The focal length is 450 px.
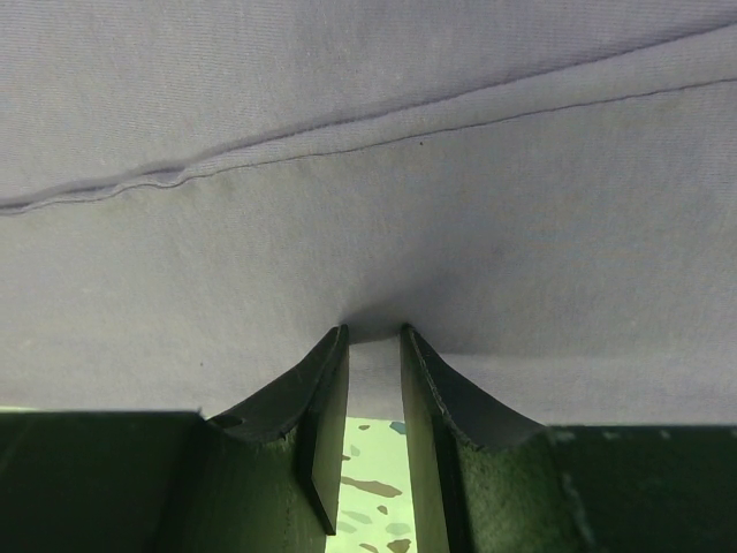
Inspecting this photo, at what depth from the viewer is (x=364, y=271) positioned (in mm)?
140

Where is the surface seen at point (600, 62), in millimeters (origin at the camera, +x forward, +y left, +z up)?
(95, -47, 47)

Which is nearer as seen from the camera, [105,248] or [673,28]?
[673,28]

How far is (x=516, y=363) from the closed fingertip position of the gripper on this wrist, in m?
0.049

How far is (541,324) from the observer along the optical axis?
14.0cm

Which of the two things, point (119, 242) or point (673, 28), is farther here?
point (119, 242)

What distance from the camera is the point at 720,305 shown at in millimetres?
124

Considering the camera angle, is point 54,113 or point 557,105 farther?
point 54,113

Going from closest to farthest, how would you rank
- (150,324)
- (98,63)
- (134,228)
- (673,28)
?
(673,28)
(98,63)
(134,228)
(150,324)

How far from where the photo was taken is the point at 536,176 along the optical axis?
4.44 inches

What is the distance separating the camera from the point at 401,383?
0.533ft

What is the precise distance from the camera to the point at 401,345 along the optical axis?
0.481ft

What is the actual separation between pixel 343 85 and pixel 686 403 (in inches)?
5.76

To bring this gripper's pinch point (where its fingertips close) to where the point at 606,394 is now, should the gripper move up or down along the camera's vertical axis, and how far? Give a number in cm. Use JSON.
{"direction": "down", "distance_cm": 2.0}

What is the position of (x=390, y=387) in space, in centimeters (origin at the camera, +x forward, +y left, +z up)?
(17.1, -0.5, -3.9)

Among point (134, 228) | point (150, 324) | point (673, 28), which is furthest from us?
point (150, 324)

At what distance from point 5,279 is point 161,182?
0.309 feet

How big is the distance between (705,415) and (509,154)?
0.114 meters

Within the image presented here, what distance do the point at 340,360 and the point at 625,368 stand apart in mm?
92

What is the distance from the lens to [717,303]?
0.406 ft

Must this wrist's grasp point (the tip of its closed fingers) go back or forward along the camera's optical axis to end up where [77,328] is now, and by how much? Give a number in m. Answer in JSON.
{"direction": "forward", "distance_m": 0.036}

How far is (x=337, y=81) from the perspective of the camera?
4.25 inches

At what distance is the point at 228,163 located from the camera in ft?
0.411

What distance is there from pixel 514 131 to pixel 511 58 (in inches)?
0.64

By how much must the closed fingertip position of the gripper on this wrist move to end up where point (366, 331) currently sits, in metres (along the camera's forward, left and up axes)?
(0.006, 0.002, 0.002)

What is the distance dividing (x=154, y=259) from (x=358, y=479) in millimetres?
135

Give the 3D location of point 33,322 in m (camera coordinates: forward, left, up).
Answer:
(0.188, 0.144, -0.016)
